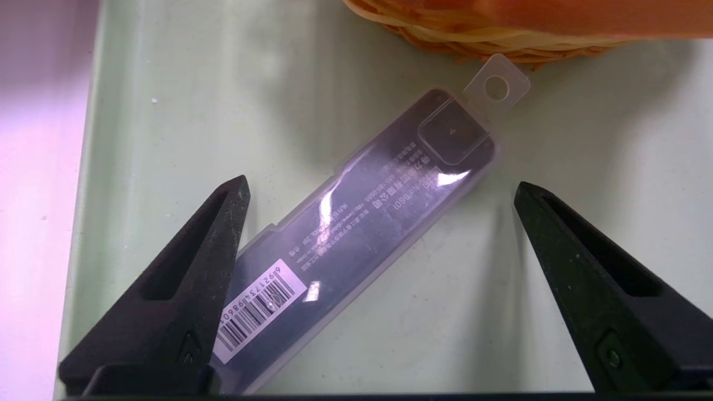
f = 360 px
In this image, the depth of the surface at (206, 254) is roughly 8.5 centimeters.
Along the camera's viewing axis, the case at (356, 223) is 11.9 centimeters out.
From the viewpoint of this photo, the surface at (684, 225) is 13.2 centimeters away.
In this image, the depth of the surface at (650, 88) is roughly 14.2 centimeters.
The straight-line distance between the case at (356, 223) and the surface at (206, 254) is 4.9 centimeters.
